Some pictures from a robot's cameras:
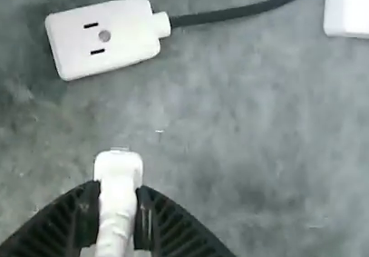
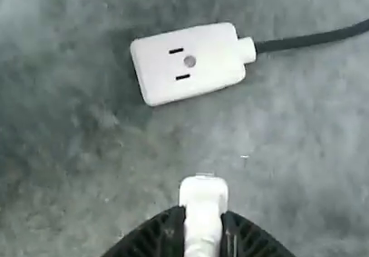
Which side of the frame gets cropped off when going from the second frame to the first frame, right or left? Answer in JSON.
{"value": "left"}
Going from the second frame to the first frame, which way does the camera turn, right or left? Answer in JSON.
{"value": "right"}
